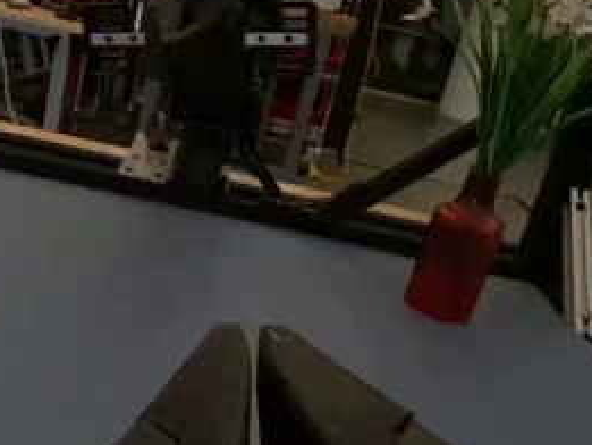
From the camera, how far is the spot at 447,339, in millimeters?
607 mm
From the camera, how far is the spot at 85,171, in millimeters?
730 mm
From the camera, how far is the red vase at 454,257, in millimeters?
631 mm
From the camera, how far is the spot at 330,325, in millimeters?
571 mm
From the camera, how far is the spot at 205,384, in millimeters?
82 mm
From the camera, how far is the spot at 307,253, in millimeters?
714 mm
